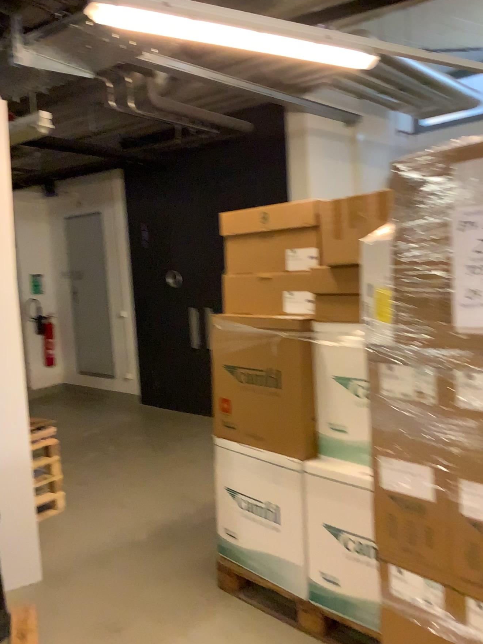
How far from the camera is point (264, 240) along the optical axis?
9.02ft

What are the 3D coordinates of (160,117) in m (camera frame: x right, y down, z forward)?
(-0.67, -1.69, 4.80)

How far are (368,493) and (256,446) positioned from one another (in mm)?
689

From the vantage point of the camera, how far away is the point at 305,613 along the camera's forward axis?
101 inches

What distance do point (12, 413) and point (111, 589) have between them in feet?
3.39

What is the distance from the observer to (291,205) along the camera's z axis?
2.63 metres

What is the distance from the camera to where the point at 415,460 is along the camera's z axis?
1643mm

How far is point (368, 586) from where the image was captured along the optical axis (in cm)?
234

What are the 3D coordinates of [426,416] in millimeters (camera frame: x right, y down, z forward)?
(506, 258, 1602)

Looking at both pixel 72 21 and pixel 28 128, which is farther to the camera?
pixel 28 128

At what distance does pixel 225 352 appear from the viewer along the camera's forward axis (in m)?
2.83

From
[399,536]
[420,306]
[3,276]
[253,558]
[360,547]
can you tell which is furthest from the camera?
[3,276]

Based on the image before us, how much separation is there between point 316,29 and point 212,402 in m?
1.97

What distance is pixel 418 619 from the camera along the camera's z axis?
1721 millimetres

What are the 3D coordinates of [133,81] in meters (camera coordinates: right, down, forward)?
(-0.72, -1.60, 3.86)

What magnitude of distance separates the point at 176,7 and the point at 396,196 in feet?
5.04

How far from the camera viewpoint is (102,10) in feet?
7.75

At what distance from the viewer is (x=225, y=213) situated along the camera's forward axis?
2.89 meters

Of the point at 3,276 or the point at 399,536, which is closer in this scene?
the point at 399,536

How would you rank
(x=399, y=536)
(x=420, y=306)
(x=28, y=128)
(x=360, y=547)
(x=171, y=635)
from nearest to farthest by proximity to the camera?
(x=420, y=306), (x=399, y=536), (x=360, y=547), (x=171, y=635), (x=28, y=128)

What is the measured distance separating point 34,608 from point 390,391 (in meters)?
2.20

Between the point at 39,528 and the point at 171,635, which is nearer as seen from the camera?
the point at 171,635

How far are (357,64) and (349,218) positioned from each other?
127 cm
